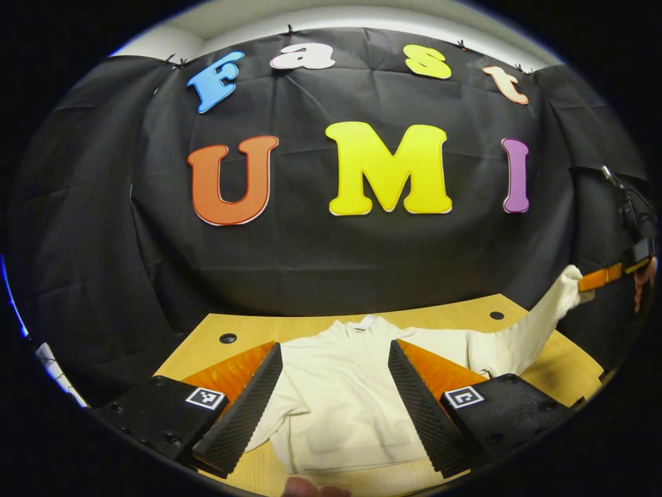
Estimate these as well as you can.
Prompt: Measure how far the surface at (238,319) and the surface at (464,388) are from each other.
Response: 28.1 in

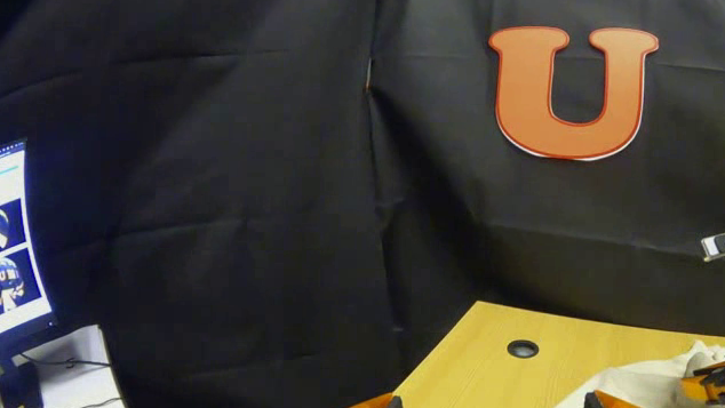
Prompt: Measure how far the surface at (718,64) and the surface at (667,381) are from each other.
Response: 23.8 in

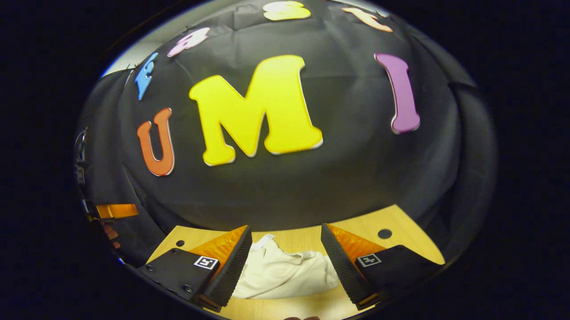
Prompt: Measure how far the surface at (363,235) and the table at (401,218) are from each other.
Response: 7.7 in

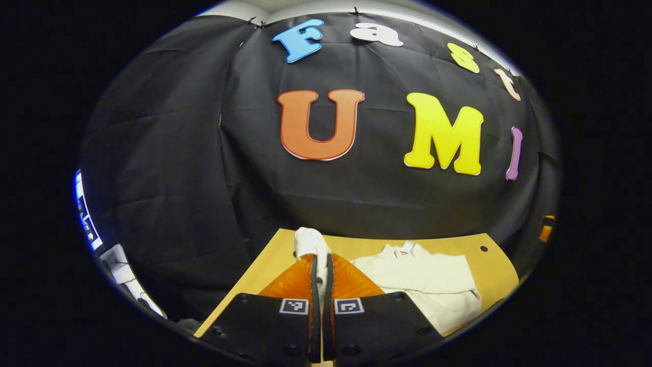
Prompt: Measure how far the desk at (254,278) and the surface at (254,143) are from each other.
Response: 21.1 in

